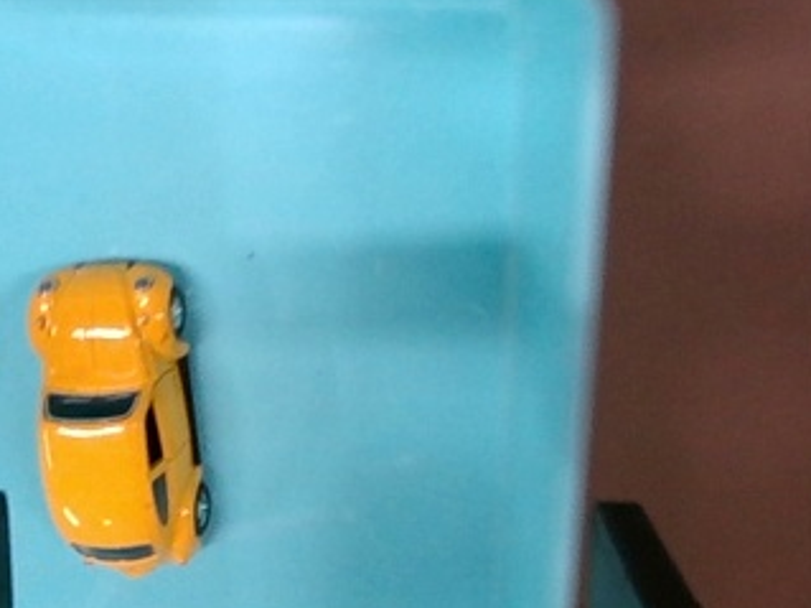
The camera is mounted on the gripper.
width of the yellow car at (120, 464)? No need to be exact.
5 centimeters.

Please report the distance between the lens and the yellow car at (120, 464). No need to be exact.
30 centimeters.

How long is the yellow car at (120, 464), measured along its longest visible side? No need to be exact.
10 centimeters.

